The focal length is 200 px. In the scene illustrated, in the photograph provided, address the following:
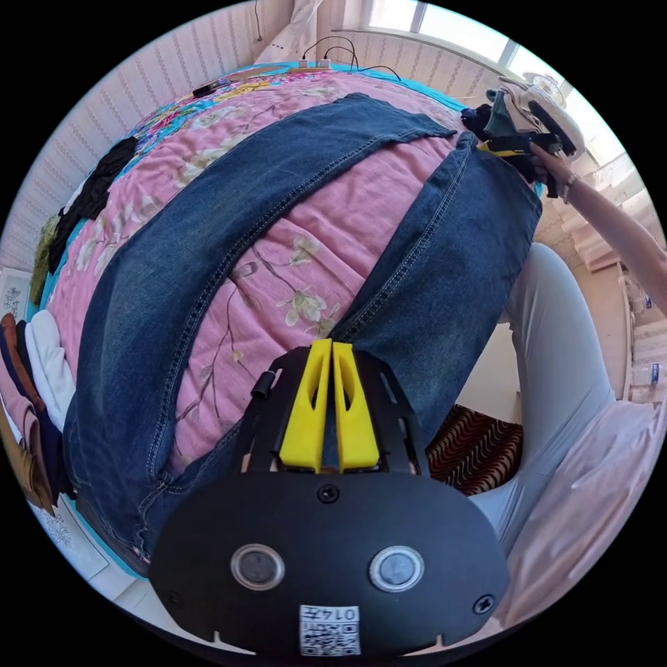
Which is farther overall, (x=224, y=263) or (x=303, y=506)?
(x=224, y=263)

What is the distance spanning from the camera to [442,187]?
0.592 feet

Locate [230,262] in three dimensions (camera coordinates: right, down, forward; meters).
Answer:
(-0.107, -0.078, 0.171)

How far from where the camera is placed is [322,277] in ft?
0.58

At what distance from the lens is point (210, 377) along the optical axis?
0.16m

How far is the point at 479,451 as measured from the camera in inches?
10.73

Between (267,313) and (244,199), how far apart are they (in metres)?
0.14

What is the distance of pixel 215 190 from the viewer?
0.17 metres

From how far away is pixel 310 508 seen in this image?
42mm

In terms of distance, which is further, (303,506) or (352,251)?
(352,251)

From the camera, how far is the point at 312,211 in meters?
0.19

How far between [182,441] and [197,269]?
0.586 ft

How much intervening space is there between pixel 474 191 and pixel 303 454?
1.126ft

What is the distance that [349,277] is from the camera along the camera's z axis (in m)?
0.18

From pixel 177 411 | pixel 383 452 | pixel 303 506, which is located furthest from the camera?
pixel 177 411

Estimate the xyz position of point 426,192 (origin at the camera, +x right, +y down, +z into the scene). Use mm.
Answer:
(107, -175, 179)

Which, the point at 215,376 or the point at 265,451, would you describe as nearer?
the point at 265,451

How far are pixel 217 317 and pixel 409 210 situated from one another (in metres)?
0.23

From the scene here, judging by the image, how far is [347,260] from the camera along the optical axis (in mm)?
181

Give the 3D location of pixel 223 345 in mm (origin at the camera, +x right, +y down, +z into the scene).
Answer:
(-106, 5, 167)

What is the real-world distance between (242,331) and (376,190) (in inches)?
8.47

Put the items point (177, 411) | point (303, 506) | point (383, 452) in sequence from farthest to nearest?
point (177, 411) → point (383, 452) → point (303, 506)

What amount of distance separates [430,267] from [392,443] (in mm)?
156
